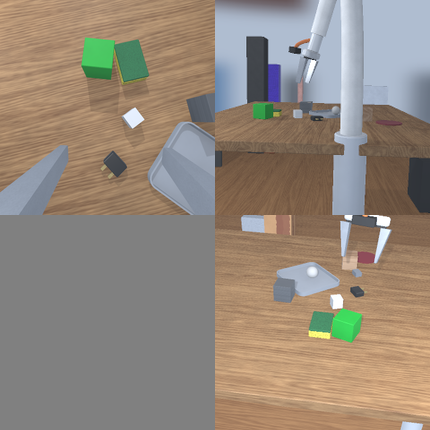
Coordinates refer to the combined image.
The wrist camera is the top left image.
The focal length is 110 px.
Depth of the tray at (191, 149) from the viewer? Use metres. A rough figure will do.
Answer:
The camera is 0.25 metres from the tray at (191, 149).
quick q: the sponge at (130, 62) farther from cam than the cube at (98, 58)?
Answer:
Yes
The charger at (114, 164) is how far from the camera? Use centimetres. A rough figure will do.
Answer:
It's roughly 23 centimetres from the lens.
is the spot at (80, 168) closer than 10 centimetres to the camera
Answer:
No
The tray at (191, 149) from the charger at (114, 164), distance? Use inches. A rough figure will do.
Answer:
Just about 7 inches.
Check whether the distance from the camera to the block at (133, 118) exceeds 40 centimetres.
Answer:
No
